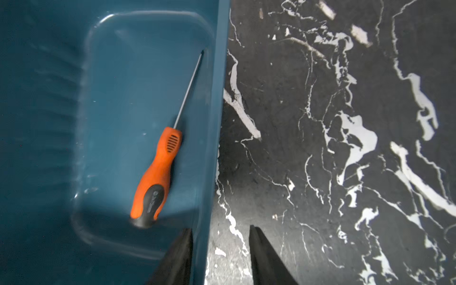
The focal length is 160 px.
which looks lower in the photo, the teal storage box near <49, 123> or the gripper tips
The gripper tips are lower in the photo.
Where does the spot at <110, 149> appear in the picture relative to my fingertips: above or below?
The spot at <110, 149> appears above the fingertips in the picture.
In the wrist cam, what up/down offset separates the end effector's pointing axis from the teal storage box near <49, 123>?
Approximately 3.8 cm up.
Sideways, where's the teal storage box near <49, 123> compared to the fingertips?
I'd say 16.2 cm to the left.
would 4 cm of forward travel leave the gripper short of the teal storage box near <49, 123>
Yes
